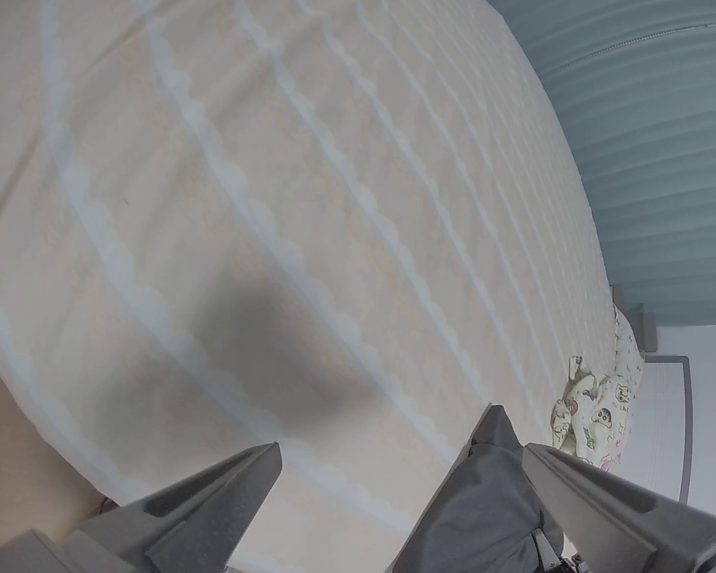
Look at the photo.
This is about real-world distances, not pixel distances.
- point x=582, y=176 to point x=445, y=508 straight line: 158.7 centimetres
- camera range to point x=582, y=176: 103.9 centimetres
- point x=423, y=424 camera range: 19.1 centimetres
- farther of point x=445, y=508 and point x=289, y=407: point x=445, y=508
